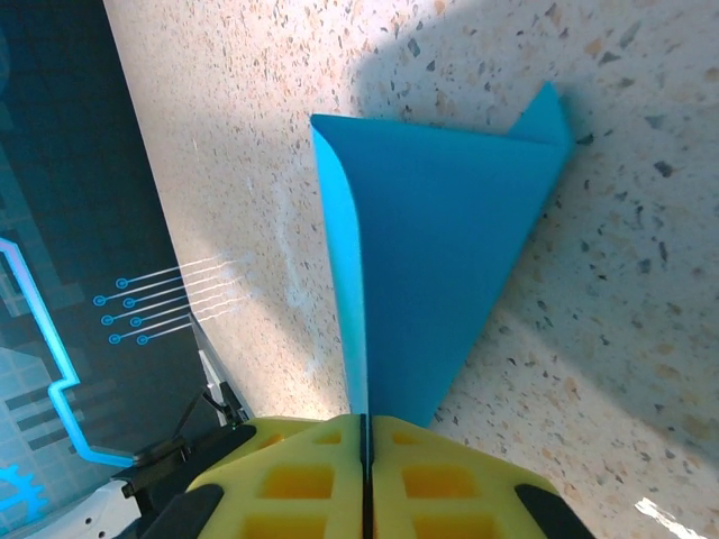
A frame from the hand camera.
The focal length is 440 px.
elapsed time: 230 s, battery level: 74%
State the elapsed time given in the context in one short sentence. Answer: The elapsed time is 230 s.
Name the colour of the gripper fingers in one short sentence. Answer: The gripper fingers are yellow.
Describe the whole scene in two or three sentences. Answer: A yellow two-fingered gripper at the bottom of the view is pinching a folded blue sheet above a pale, speckled surface. Shadows fall across the surface around the sheet. On the left is a dark panel with glowing blue lines and circuit-like graphics.
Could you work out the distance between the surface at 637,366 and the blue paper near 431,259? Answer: Best guess: 4.3 centimetres.
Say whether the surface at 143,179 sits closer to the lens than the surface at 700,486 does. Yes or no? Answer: no
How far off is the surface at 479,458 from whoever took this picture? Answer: Its depth is about 6.9 centimetres.
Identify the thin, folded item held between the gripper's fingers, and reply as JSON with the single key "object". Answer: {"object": "folded sheet of paper"}
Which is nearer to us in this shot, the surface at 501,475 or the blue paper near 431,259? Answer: The surface at 501,475 is closer to the camera.
